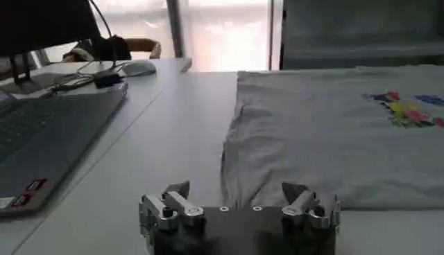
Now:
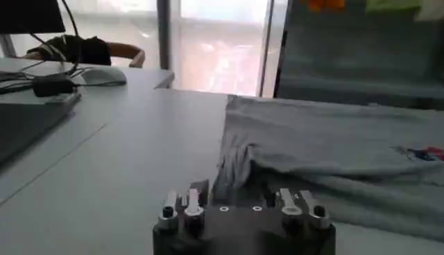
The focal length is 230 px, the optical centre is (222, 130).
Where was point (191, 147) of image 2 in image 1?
[213, 107]
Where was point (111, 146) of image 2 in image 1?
[161, 112]
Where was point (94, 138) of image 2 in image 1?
[148, 108]
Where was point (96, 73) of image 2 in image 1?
[133, 66]
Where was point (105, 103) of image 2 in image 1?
[146, 87]
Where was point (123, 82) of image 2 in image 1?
[154, 71]
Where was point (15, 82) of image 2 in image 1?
[78, 80]
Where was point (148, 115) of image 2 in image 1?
[180, 91]
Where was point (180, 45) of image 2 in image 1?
[191, 33]
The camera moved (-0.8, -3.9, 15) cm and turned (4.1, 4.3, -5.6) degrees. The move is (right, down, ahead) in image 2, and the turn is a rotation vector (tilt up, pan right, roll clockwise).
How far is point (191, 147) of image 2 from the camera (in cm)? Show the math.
In image 1: (213, 107)
Lens distortion: small
Without the rotation = (213, 107) rotated by (-4.1, -4.3, 5.6) degrees = (197, 122)
Disparity in y = 122 - 147 = -25 px
Pixels from centre = 122 - 130 = -8 px
Depth = (focal length * move down - pixels from centre * move ahead) / disparity = (230 * (-3.9) - (-8) * 15) / (-25) = (-897 - (-120)) / (-25) = -777 / (-25) = 31.1 cm
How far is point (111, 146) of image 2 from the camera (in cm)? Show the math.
In image 1: (161, 112)
Lens distortion: small
Without the rotation = (161, 112) rotated by (-4.1, -4.3, 5.6) degrees = (144, 121)
Disparity in x = 144 - 111 = 33 px
Pixels from centre = 144 - 222 = -78 px
Depth = (focal length * move right - pixels from centre * move ahead) / disparity = (230 * (-0.8) - (-78) * 15) / 33 = (-184 - (-1170)) / 33 = 986 / 33 = 29.9 cm
